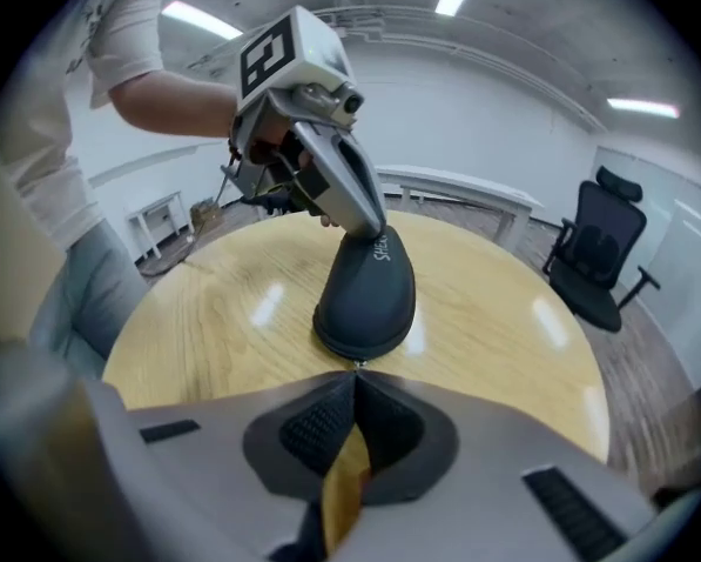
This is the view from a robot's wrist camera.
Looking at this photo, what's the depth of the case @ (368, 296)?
~11.8 centimeters

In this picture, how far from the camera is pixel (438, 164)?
~274.3 centimeters

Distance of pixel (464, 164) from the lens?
~261.0 centimeters

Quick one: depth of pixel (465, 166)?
~263.0 centimeters

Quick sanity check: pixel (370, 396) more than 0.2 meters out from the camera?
no

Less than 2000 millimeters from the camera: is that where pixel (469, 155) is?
no

